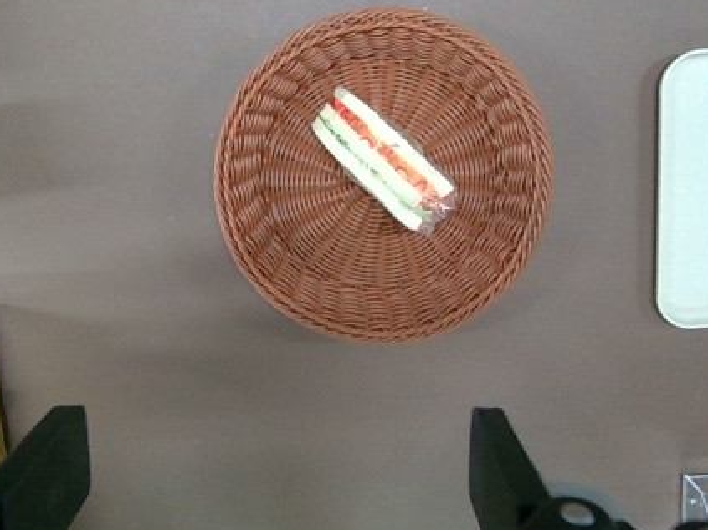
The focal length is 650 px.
(1) Tell me the width of the basket at [278, 239] in the real world. In centimeters, please. Number only.
Solution: 28.9
(2) Find a sandwich. Give the pixel, then the depth in centimeters.
Solution: [382, 159], 51.9 centimeters
